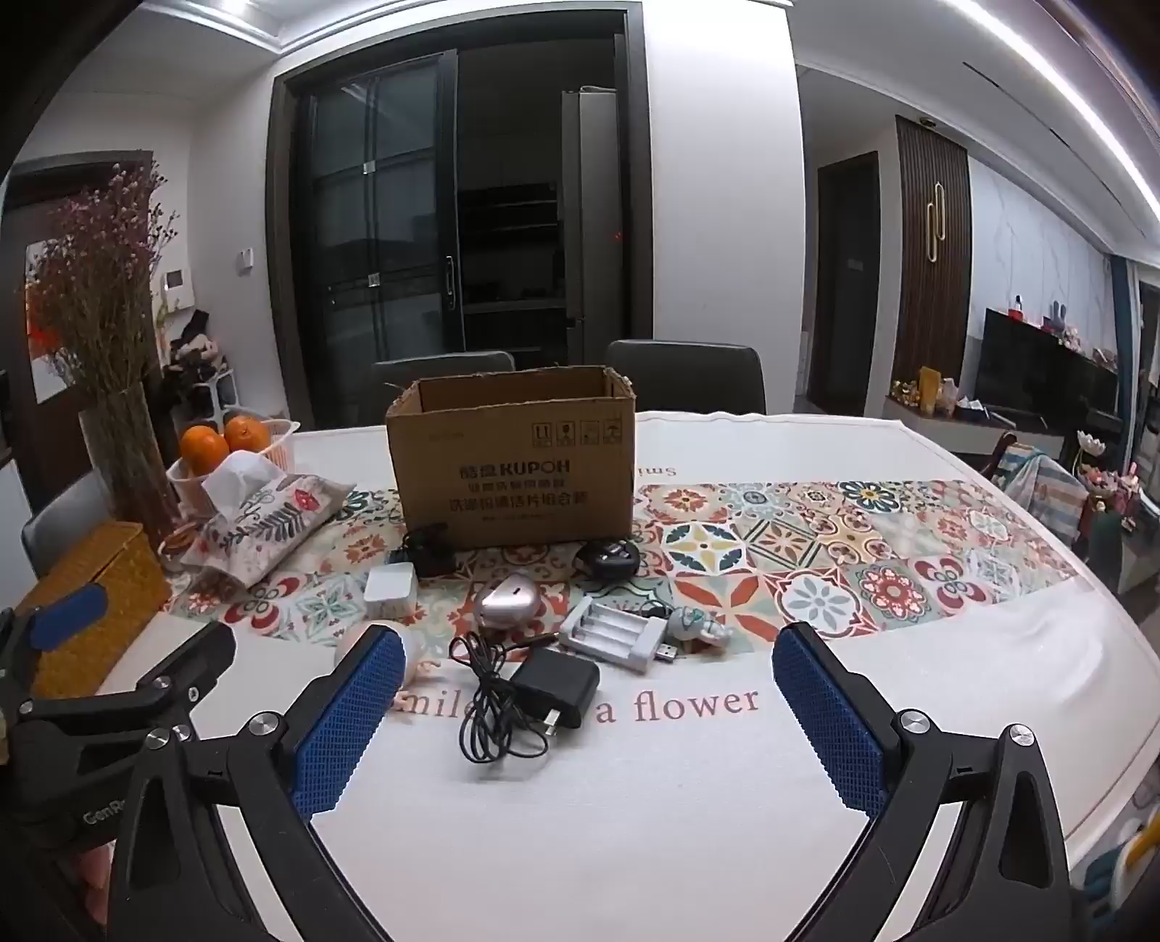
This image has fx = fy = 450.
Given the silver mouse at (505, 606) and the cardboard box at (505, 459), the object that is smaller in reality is the silver mouse.
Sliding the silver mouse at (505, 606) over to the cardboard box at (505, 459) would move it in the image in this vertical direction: up.
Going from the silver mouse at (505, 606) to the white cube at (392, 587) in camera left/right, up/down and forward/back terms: 10.6 cm left, 0.6 cm up and 2.4 cm forward.
